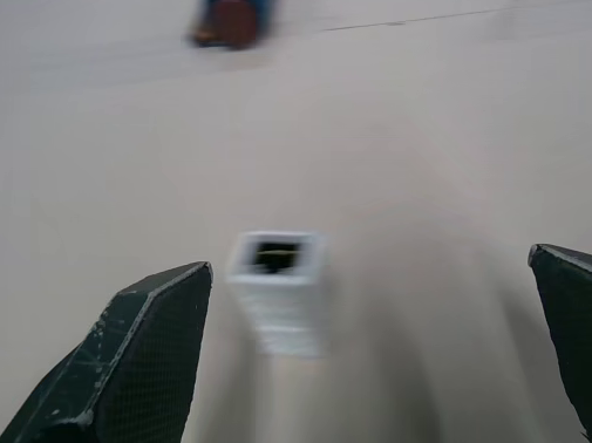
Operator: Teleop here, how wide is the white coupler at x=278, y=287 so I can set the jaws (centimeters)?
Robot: 2.0 centimeters
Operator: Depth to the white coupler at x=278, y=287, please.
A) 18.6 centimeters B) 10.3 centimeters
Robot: B)
